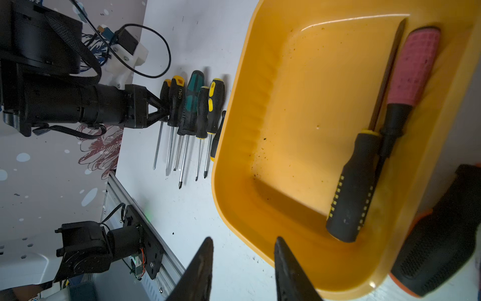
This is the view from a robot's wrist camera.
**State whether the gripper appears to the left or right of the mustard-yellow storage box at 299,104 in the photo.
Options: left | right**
left

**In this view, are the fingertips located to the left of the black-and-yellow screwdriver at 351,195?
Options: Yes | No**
Yes

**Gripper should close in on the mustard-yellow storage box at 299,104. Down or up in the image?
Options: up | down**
up

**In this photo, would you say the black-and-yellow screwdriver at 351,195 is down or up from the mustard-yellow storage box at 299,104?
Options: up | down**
down

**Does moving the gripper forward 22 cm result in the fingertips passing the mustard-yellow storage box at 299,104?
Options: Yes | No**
Yes

